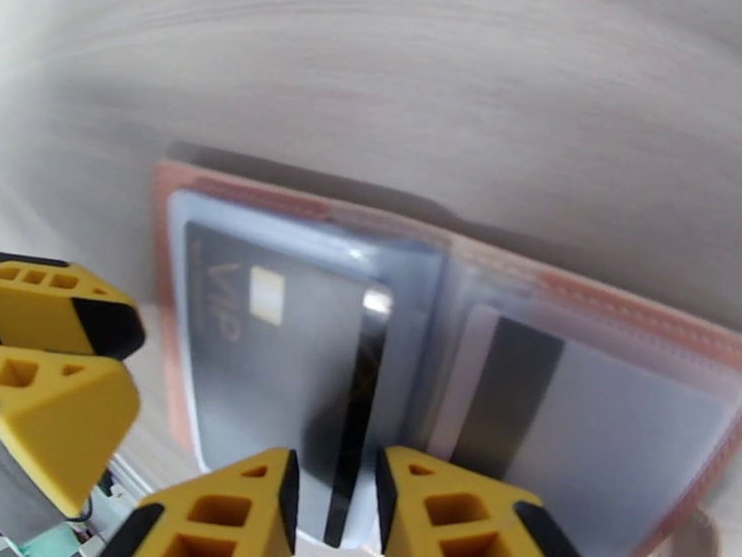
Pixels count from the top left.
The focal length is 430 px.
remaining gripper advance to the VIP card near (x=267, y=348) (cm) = 1.2
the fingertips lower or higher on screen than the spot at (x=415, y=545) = higher
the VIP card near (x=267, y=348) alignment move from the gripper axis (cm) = 1.9 to the left, then 2.7 up
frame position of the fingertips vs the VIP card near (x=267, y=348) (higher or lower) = lower
